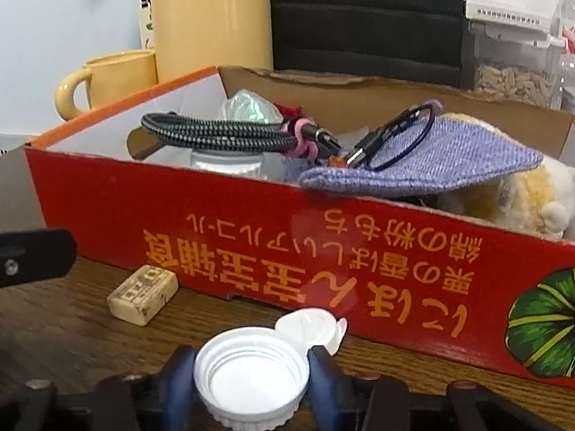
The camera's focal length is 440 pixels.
Need depth of the plush toy @ [525, 192] from the camera. -> The z-distance from the camera to the plush toy @ [525, 192] is 0.167 m.
Need depth of the small tan block @ [143, 293] from the camera. -> The z-distance from the camera to the small tan block @ [143, 293] is 0.209 m.
Need depth of the red cardboard box @ [370, 257] from the camera. -> The z-distance from the camera to the red cardboard box @ [370, 257] is 0.164 m.
Need depth of the white ribbed bottle cap @ [250, 379] from the camera. -> The z-distance from the camera to the white ribbed bottle cap @ [250, 379] is 0.132 m.
